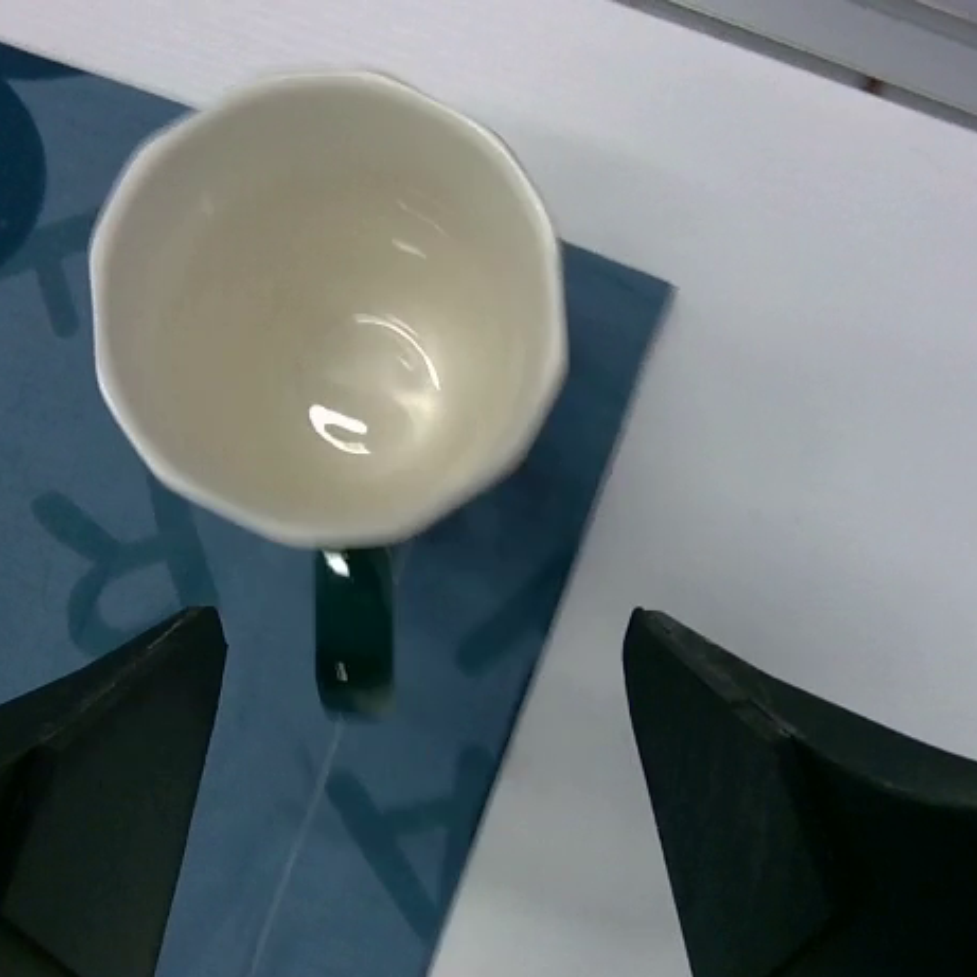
Which of the dark handle or the mug leaves more empty space between itself and the top of the image?
[a] the mug [b] the dark handle
=> [b] the dark handle
If the mug were pushed to the right in the image, would it end up nearer the photo's centre?
[a] yes [b] no
=> [a] yes
Moving sideways at a steady speed, the mug would exit the picture quickest by heading which way, right or left?
[a] left [b] right
=> [a] left
If this photo were turned upside down, which would then appear higher in it: the dark handle or the mug?
[a] the mug [b] the dark handle
=> [b] the dark handle
